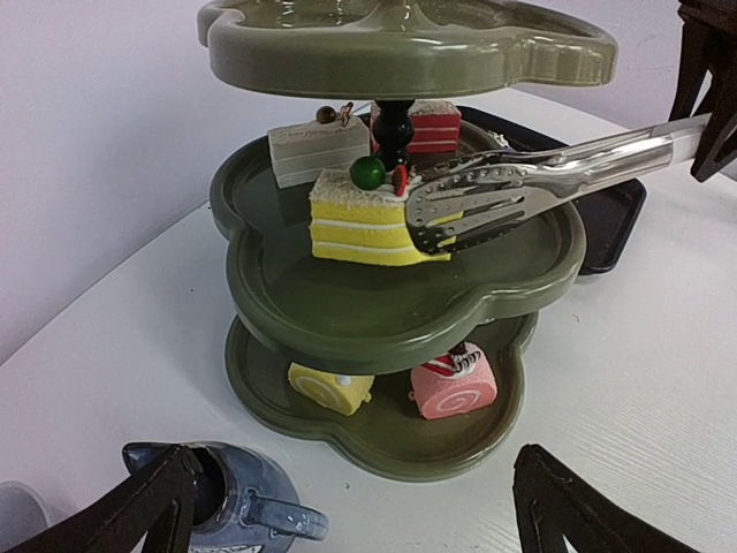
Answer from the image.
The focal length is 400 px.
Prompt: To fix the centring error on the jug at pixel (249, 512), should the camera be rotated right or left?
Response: left

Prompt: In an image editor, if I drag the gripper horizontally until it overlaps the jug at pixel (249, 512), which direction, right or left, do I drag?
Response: left

